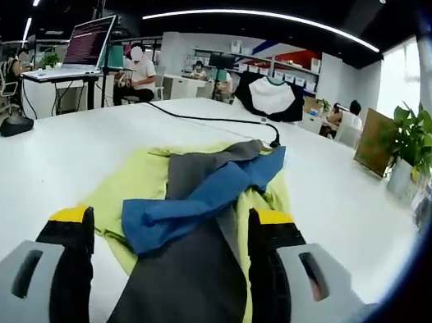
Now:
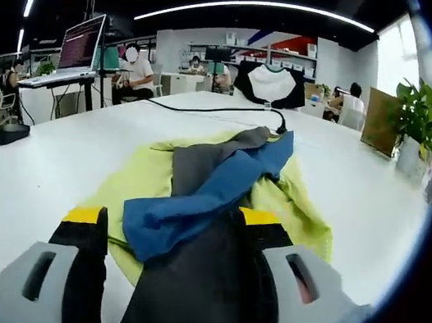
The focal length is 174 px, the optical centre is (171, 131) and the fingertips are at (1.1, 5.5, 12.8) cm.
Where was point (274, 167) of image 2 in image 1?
[262, 180]
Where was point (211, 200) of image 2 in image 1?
[200, 205]
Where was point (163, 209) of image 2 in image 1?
[157, 210]
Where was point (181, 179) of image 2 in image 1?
[175, 184]
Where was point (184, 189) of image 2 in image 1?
[177, 194]
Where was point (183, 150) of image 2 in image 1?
[178, 157]
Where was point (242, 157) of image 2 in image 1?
[233, 168]
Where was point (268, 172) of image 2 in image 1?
[255, 184]
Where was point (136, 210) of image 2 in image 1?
[134, 209]
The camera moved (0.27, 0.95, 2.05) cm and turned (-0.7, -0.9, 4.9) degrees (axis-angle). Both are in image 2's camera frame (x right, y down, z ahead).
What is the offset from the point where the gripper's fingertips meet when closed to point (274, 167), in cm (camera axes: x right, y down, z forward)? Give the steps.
Same point in image 1: (262, 180)
Lens distortion: too large to triangulate
Depth ≈ 23.4 cm
Right of the camera ≈ 16.2 cm
Down from the camera ≈ 5.8 cm
Offset = (right, down, depth) - fingertips = (16.2, 5.8, 23.4) - (1.1, 5.5, 12.8) = (15.1, 0.3, 10.6) cm
Is that point where the fingertips would close? no
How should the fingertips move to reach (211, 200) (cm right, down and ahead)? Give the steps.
Same point in image 1: (200, 205)
Lens distortion: small
With the camera's turn undone = (200, 205) rotated by (0.7, 0.9, -4.9) degrees = (209, 200)
Parallax in x = 209 - 211 = -2 px, too small to triangulate
Depth ≈ 15.9 cm
Right of the camera ≈ 3.9 cm
Down from the camera ≈ 6.9 cm
Offset = (right, down, depth) - fingertips = (3.9, 6.9, 15.9) - (1.1, 5.5, 12.8) = (2.8, 1.4, 3.1) cm
Is that point where the fingertips would close? no
